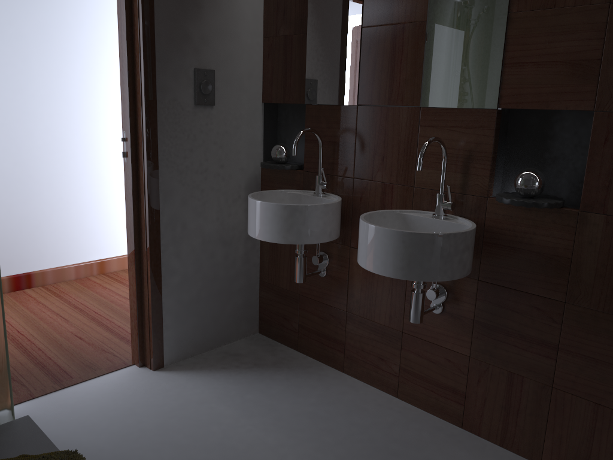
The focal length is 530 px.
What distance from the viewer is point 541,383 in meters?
1.90

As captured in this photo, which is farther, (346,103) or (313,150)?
(313,150)

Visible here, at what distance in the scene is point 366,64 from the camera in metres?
2.24

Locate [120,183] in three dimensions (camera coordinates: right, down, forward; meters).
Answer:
(-1.38, -0.34, 3.94)

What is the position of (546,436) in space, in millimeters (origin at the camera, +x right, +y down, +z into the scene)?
(868, 745, 1917)

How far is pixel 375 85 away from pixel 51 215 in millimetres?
2515

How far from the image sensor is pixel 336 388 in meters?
2.44

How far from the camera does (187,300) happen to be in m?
2.62

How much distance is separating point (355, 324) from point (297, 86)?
1.16 metres

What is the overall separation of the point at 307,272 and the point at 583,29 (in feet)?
5.14

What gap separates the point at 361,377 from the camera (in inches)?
98.7

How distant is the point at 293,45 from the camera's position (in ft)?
8.29

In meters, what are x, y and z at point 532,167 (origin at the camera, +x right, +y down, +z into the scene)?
(0.82, -0.23, 1.94)

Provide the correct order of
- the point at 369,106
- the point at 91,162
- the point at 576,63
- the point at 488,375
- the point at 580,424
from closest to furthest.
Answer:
the point at 576,63
the point at 580,424
the point at 488,375
the point at 369,106
the point at 91,162

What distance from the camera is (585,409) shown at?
5.94 feet

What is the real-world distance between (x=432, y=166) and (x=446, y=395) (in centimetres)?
94

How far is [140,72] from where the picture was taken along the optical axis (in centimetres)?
225

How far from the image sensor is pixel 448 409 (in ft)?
7.20

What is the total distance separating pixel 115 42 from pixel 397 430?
3.15 metres

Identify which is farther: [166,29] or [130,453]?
[166,29]

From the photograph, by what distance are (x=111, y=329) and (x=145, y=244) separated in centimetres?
83

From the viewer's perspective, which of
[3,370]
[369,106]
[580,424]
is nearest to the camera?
[3,370]
